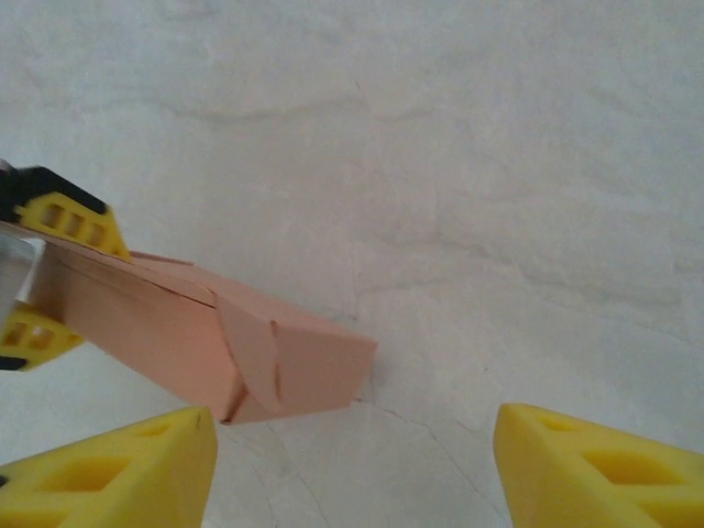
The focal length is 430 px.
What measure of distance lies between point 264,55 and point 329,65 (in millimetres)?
68

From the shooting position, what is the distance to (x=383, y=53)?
0.376 meters

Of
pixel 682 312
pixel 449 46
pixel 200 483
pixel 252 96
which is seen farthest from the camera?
pixel 252 96

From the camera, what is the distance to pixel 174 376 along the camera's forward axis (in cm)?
16.2

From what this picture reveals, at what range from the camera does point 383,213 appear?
323 millimetres

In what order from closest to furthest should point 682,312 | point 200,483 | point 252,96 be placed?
point 200,483
point 682,312
point 252,96

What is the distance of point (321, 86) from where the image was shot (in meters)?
0.377

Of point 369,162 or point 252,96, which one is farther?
point 252,96

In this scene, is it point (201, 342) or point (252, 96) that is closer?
point (201, 342)

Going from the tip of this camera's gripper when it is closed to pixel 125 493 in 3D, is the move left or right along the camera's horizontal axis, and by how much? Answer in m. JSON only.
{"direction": "left", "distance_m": 0.033}

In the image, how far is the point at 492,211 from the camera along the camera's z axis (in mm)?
306

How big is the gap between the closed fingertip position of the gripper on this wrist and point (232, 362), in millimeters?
71

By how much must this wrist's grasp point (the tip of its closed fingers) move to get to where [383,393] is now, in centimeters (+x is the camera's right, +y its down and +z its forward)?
(2.2, 4.7, 18.5)

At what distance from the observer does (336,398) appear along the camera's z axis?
0.226 metres

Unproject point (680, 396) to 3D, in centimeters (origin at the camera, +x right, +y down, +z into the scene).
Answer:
(19.1, 7.5, 24.6)

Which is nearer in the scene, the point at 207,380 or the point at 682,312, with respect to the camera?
the point at 207,380

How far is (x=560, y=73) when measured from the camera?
334 millimetres

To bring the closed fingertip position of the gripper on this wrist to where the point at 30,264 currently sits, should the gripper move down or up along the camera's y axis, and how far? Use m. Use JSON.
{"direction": "up", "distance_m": 0.035}

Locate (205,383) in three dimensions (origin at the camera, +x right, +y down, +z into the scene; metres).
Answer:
(-0.051, 0.042, 0.155)

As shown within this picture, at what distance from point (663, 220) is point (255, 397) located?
283 millimetres

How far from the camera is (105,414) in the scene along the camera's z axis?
311mm

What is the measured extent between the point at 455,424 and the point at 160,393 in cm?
20.6

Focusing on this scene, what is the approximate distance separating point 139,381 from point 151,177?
0.176 metres

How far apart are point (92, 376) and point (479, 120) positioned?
354mm

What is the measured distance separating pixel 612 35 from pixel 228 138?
12.70 inches

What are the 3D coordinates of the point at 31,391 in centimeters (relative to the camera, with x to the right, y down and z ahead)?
(-24.3, 9.7, 32.9)

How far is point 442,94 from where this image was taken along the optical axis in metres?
0.349
